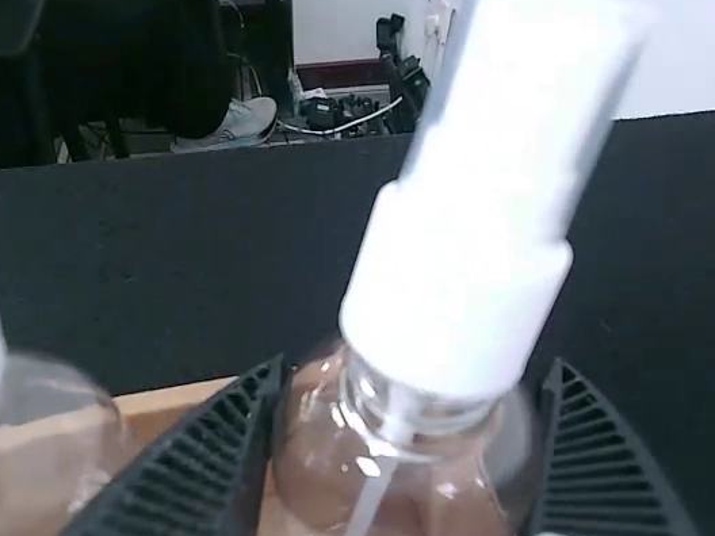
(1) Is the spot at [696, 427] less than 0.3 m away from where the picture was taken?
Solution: Yes
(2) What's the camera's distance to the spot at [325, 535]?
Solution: About 0.112 m
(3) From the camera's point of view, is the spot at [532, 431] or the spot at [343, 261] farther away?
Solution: The spot at [343, 261]
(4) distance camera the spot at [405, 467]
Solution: About 0.106 m
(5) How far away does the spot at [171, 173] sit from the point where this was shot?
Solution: About 0.276 m
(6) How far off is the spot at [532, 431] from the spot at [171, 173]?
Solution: About 0.215 m
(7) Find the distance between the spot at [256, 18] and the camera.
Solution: About 1.653 m
